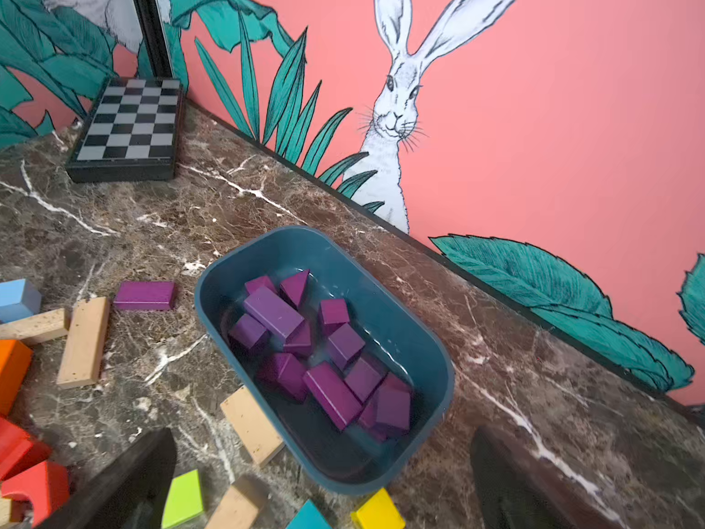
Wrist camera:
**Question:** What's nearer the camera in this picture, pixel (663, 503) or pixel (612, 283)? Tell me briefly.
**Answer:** Pixel (663, 503), it seems.

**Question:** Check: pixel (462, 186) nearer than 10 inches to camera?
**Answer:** no

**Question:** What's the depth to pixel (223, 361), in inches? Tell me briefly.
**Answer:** Depth: 12.4 inches.

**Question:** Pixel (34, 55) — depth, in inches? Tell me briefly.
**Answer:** Roughly 18.0 inches.

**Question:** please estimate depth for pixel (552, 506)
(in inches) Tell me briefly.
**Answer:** Close to 2.7 inches.

